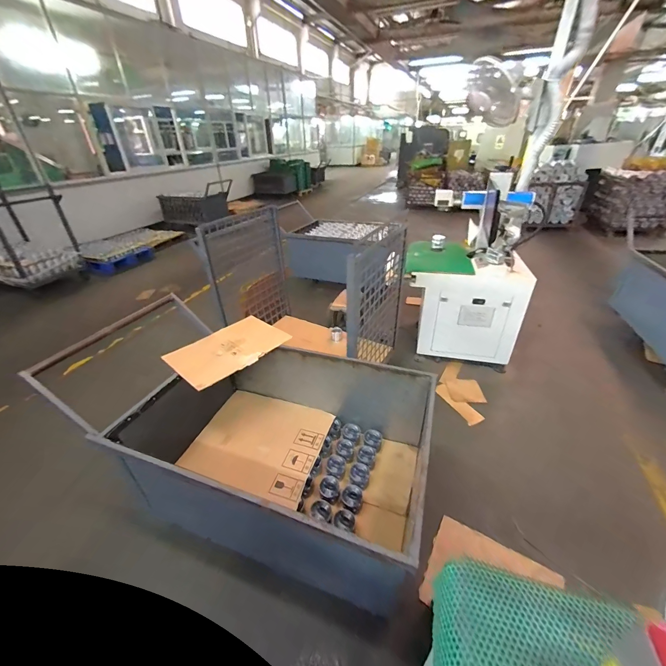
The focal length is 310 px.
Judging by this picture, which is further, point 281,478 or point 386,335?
point 386,335

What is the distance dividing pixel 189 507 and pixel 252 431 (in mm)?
511

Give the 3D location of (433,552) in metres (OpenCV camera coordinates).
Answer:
(0.466, 1.017, 1.418)

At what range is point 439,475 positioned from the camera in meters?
1.936

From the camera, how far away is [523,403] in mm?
2200

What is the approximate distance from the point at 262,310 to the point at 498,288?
181.0 centimetres

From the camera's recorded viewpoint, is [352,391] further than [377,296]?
No

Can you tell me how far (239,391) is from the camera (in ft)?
5.750

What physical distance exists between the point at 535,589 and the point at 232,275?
2.189 meters

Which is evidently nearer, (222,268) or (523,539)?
(523,539)

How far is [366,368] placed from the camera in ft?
4.978

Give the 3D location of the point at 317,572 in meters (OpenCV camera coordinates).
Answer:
(-0.051, 0.800, 1.020)

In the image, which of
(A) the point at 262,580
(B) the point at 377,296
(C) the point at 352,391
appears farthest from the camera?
(B) the point at 377,296

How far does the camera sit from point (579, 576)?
4.341 feet

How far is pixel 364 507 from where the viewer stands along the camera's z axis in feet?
4.826

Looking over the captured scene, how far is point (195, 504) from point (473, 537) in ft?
4.138

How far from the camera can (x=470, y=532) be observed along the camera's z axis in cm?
146.6

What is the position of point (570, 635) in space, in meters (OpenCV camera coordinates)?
(0.449, 0.572, 0.578)

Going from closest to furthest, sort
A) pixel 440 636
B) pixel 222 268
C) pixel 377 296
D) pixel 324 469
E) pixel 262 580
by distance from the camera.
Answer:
1. pixel 440 636
2. pixel 262 580
3. pixel 324 469
4. pixel 377 296
5. pixel 222 268

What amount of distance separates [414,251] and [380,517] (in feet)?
6.074

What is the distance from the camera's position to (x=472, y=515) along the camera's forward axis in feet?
5.685

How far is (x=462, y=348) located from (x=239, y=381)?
1745mm

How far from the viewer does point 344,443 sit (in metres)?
1.579
